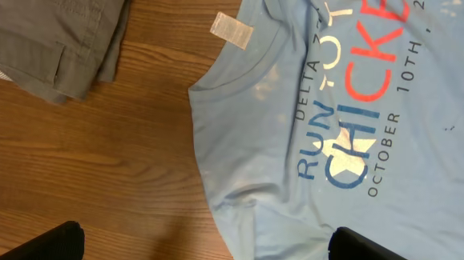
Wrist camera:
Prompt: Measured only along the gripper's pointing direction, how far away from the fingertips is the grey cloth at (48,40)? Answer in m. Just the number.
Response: 0.217

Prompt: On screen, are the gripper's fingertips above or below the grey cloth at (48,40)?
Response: below

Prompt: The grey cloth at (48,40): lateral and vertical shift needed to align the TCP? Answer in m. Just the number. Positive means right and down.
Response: -0.166, -0.052

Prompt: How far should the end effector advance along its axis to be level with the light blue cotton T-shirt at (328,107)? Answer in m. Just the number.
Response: 0.251

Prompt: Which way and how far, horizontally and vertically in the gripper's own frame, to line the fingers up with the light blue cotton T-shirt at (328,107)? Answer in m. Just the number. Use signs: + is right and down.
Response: 0.154, 0.032

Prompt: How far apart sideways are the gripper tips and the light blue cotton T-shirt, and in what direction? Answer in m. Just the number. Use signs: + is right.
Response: 0.154

